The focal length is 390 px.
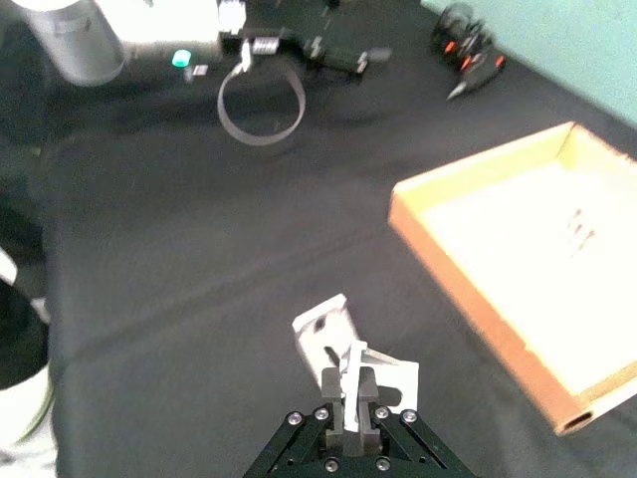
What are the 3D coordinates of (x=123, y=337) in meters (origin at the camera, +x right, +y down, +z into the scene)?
(-0.141, 0.070, 0.283)

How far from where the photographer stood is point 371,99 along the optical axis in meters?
0.472

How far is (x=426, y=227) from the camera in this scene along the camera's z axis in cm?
29.4

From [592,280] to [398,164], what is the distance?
0.195 m

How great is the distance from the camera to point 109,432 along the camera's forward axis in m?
0.243

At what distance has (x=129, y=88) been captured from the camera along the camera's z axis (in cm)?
48.8

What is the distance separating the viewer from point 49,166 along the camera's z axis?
400 mm

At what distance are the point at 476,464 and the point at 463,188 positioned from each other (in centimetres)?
22.6

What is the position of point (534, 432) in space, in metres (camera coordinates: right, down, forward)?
(0.133, 0.118, 0.237)

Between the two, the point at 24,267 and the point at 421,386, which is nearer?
the point at 421,386

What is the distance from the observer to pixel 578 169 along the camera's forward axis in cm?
37.6

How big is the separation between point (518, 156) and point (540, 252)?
9.7 cm

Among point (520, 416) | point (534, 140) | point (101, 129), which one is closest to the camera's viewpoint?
point (520, 416)

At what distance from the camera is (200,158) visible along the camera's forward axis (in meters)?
0.405

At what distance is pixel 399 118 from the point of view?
44.6 centimetres

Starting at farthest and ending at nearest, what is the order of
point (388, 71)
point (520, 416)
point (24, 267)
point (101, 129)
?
point (24, 267), point (388, 71), point (101, 129), point (520, 416)

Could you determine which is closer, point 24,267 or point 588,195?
point 588,195

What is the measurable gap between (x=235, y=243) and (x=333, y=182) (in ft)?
0.373

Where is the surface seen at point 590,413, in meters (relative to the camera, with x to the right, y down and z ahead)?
(0.147, 0.094, 0.210)

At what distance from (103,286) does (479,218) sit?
0.322m

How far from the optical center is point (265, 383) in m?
0.260

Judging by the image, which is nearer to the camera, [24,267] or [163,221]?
[163,221]

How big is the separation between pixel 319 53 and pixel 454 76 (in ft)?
0.806
